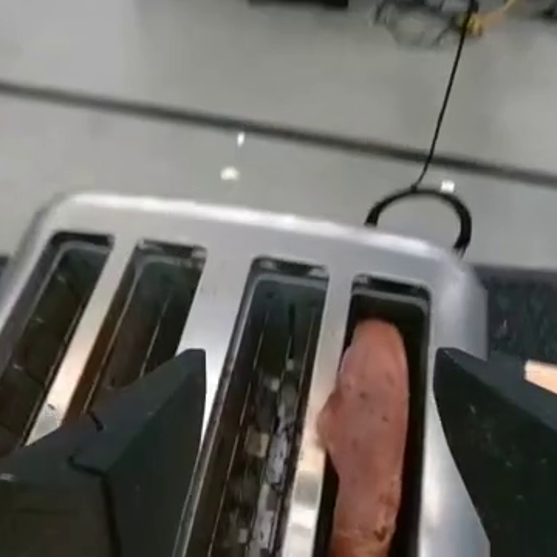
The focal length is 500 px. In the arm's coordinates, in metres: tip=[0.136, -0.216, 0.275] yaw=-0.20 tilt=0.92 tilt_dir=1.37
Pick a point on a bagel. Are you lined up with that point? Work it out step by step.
Bagel: pixel (369, 426)
Going straight down, the gripper lands at: (295, 461)
Error right in the image ≈ 0.027 m
Error up in the image ≈ 0.009 m
Image right, in the arm's axes = (cos(yaw), sin(yaw)) = (cos(-0.20), sin(-0.20)) = (0.980, -0.199)
Image up, in the arm's axes = (-sin(yaw), cos(yaw)) = (0.199, 0.980)
Move = error right × image right + error up × image up = 0.027 × (0.980, -0.199) + 0.009 × (0.199, 0.980) = (0.028, 0.003) m
New position = tip + move = (0.136, -0.216) + (0.028, 0.003) = (0.164, -0.213) m
Distance to move = √(0.028² + 0.003²) = 0.028 m
Lined up (within 0.02 m)? 0.028 ≥ 0.02, so no
